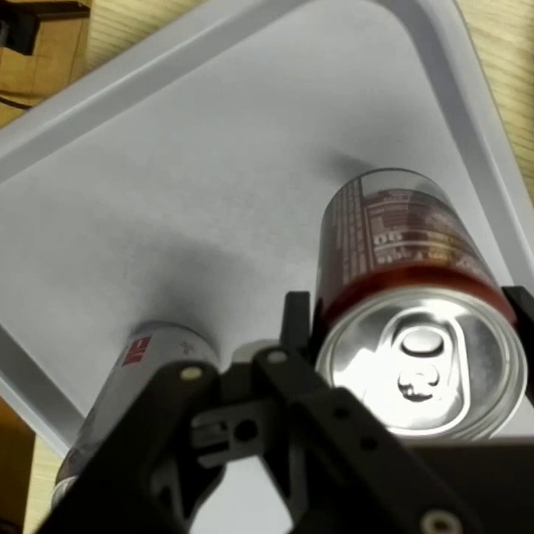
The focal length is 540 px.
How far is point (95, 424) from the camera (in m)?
0.24
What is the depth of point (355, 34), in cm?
23.9
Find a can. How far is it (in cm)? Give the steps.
Location: (421, 351)
Endpoints: (316, 303), (509, 303)
Size in pixels = 509 − 316 = 193 px
True size ≈ 5.0 cm
Depth = focal length × true size ÷ size in pixels = 540 × 5.0 ÷ 193 = 14.0 cm
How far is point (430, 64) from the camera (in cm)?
24.1
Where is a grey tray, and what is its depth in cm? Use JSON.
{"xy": [124, 213], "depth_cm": 27.8}
